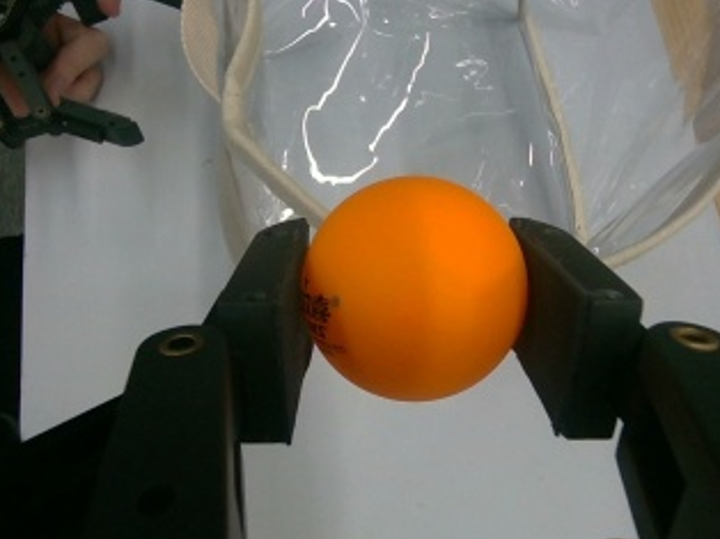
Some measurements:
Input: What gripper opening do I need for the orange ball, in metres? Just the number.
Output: 0.04
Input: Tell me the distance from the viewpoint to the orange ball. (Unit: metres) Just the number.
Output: 0.08
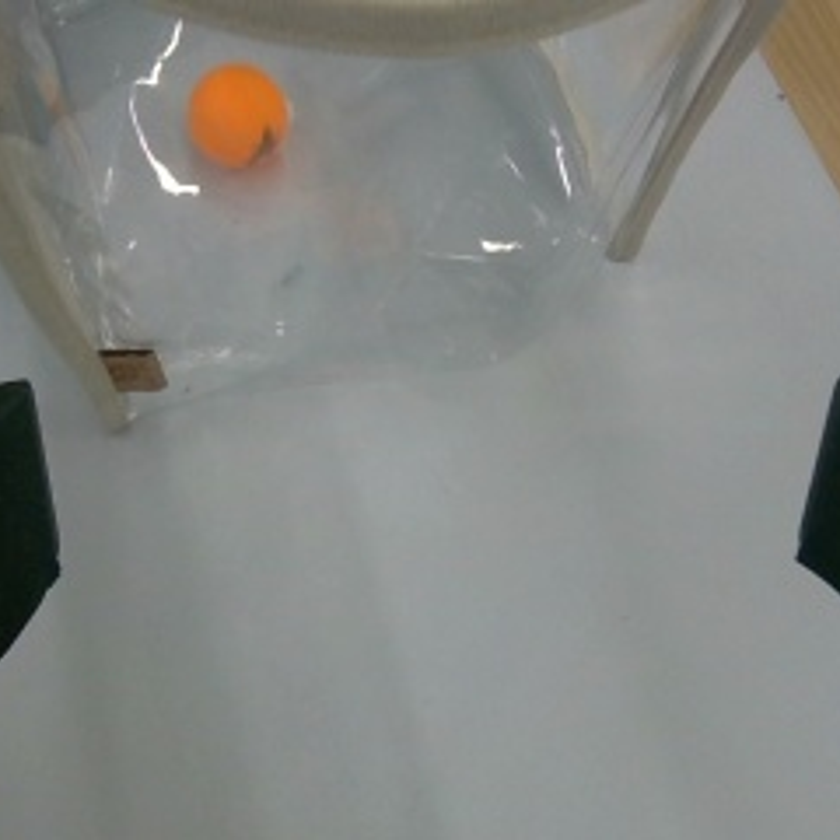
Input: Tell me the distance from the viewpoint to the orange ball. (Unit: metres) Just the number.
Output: 0.31
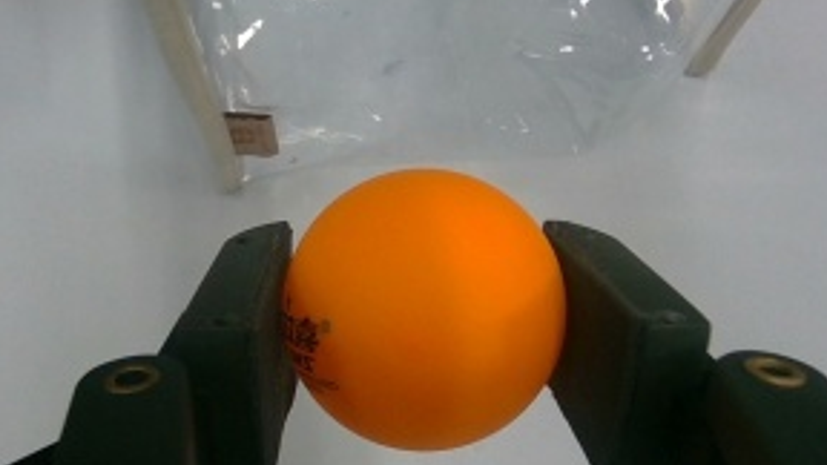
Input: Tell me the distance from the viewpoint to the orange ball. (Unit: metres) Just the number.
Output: 0.09
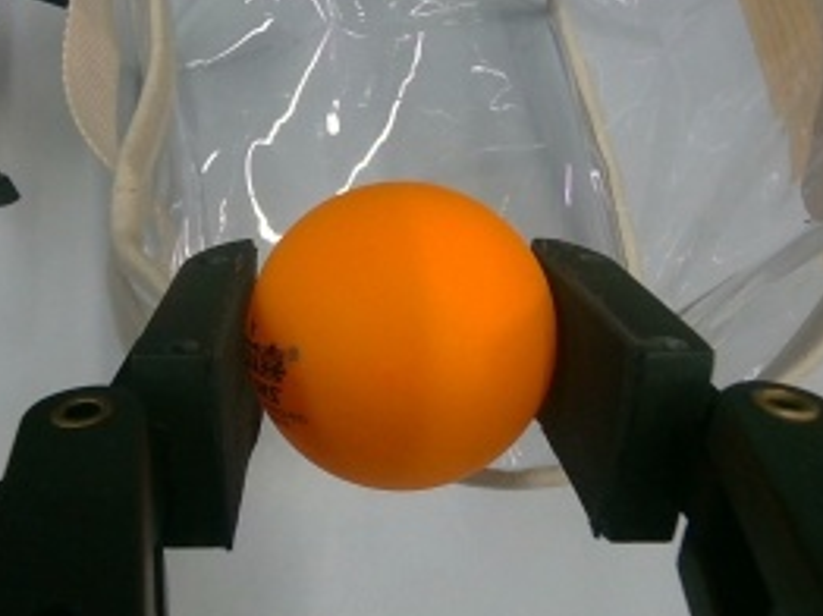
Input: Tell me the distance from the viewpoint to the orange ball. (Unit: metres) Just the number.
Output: 0.09
